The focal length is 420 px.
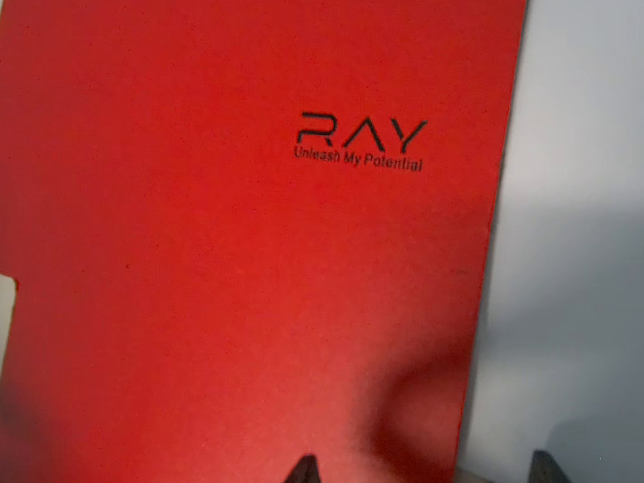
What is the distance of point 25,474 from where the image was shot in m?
0.20

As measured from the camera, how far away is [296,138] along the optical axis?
0.435 feet

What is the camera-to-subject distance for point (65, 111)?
193 millimetres

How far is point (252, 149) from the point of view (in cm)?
14.2

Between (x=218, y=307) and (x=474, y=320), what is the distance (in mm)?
85

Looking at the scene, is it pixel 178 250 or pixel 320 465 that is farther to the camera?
pixel 178 250

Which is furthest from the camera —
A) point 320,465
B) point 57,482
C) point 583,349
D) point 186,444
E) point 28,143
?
point 28,143

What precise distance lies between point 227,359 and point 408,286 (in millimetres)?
65

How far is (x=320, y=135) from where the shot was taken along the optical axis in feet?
0.42

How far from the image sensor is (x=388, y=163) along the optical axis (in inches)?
4.47

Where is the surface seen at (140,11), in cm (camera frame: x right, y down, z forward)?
(-6.5, -8.1, 17.5)

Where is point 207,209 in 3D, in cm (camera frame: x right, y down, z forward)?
(-3.6, -1.0, 15.2)

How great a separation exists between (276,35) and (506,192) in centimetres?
8.8

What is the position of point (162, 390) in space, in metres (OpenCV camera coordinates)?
(-0.051, 0.047, 0.157)

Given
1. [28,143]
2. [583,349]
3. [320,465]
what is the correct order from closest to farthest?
[583,349], [320,465], [28,143]

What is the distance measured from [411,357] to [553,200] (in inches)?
2.03

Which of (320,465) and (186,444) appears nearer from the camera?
(320,465)

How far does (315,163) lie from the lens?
128mm

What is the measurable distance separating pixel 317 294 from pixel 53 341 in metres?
0.13

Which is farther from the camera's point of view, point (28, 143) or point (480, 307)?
point (28, 143)

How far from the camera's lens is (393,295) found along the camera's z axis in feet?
0.36

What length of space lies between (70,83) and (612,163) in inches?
7.91

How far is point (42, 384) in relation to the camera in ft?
0.65
